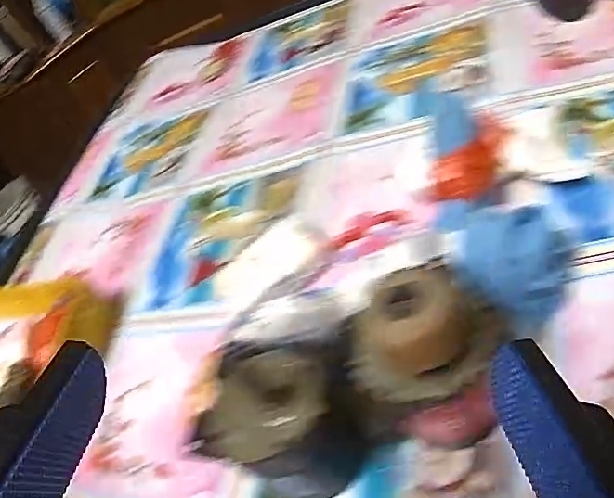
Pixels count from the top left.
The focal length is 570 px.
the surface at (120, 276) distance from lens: 461 millimeters.
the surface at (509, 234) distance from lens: 251 millimeters.
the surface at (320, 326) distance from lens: 326 millimeters.
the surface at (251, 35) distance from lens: 687 millimeters.
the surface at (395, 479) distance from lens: 245 millimeters.
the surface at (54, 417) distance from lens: 92 millimeters.
